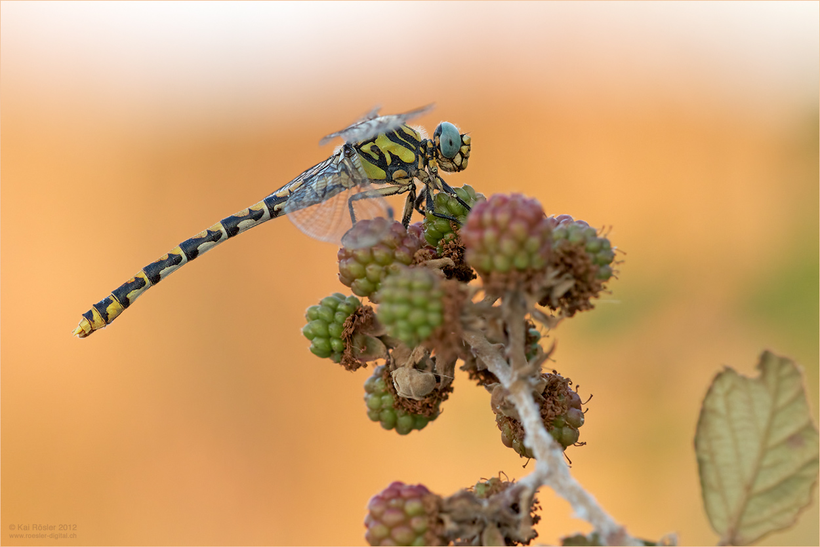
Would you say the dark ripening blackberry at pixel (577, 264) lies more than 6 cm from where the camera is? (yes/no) Yes
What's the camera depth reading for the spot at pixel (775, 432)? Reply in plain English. The camera is 9.9 cm from the spot at pixel (775, 432).
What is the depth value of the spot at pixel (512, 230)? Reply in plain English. The depth is 9.9 cm.
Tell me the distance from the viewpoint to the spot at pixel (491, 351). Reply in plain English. 10.5 cm.
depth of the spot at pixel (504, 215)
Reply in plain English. Somewhere near 10.0 cm.
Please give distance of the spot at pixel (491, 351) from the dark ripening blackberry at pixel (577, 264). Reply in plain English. It comes to 1.4 cm.
